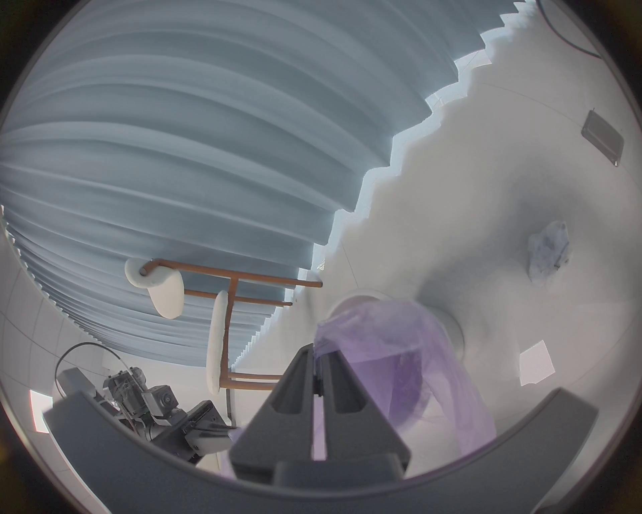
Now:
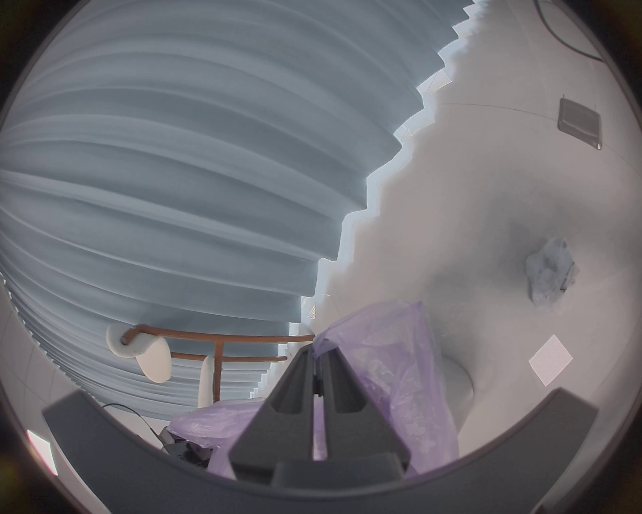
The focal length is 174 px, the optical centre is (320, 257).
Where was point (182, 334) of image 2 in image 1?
[199, 268]
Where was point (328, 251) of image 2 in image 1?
[346, 202]
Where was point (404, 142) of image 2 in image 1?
[434, 109]
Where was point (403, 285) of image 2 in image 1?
[413, 241]
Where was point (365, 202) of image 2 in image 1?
[388, 160]
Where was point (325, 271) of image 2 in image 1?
[340, 223]
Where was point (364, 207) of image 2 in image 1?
[387, 164]
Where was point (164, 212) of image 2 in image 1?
[194, 149]
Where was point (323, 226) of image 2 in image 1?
[345, 177]
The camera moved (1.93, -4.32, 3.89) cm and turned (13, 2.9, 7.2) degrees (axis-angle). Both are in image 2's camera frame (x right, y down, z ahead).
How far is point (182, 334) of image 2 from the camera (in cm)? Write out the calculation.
Same point in image 1: (199, 268)
Lens distortion: too large to triangulate
Depth ≈ 45.9 cm
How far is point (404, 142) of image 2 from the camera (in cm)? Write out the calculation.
Same point in image 1: (434, 109)
Lens distortion: too large to triangulate
Depth ≈ 48.6 cm
